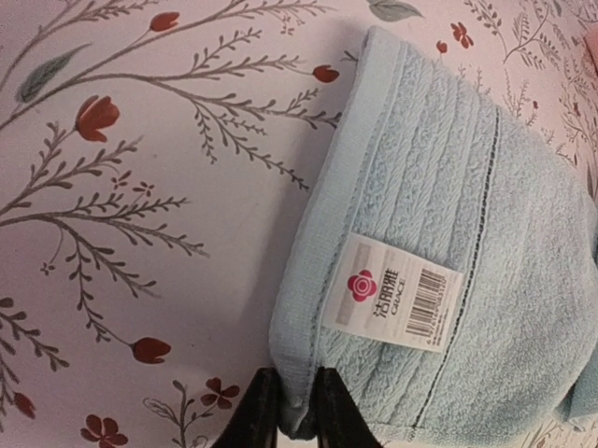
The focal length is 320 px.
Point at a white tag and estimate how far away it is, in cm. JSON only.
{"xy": [391, 296], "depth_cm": 9.6}
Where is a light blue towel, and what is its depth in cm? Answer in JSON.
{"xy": [433, 173], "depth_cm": 11.0}
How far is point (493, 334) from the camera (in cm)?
11.5
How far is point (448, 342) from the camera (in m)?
0.11
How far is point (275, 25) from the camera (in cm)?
10.3
